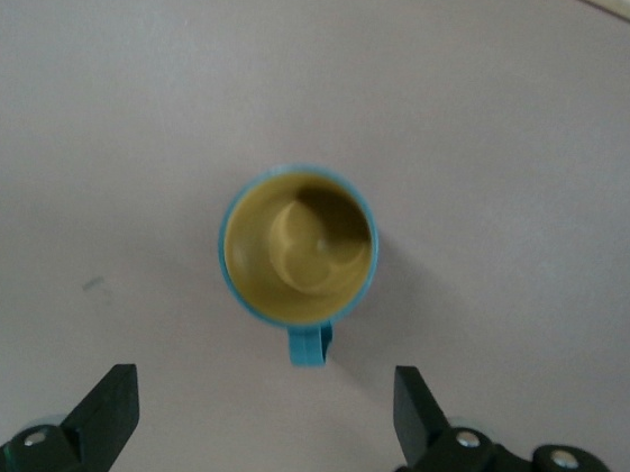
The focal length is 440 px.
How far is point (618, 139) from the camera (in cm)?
28.5
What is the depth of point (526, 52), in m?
0.297
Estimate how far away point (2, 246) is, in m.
0.361
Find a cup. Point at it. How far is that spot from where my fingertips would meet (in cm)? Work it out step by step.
Where the fingertips would meet: pixel (266, 391), depth ≈ 16.4 cm
Cup: pixel (298, 246), depth ≈ 31.6 cm
Ahead = object depth - fingertip depth = 31.6 - 16.4 = 15.2 cm
Right of the fingertips ≈ 1.4 cm
Down from the fingertips ≈ -4.8 cm
Total distance = √(ahead² + right² + down²) = √(15.2² + 1.4² + (-4.8)²) = 16.0 cm
